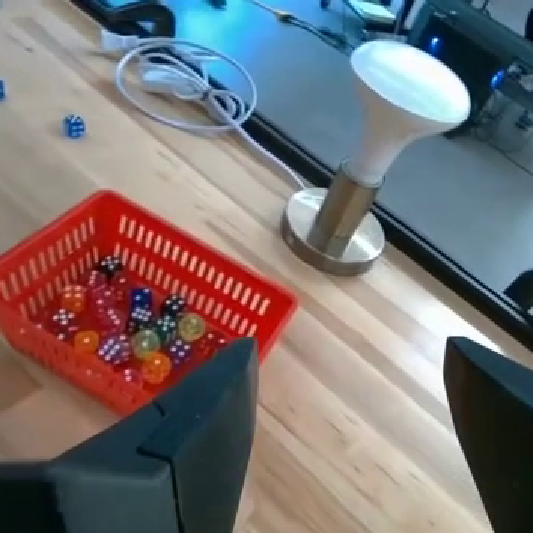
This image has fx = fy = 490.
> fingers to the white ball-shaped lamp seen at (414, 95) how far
27.7 centimetres
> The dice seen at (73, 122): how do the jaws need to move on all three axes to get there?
left by 22.4 centimetres, up by 2.7 centimetres, forward by 35.1 centimetres
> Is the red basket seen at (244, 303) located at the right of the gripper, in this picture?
no
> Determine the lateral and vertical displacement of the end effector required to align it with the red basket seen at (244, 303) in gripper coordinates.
left by 5.7 centimetres, down by 8.2 centimetres
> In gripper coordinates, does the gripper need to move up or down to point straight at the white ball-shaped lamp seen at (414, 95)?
up
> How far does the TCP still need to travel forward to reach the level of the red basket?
20.6 centimetres
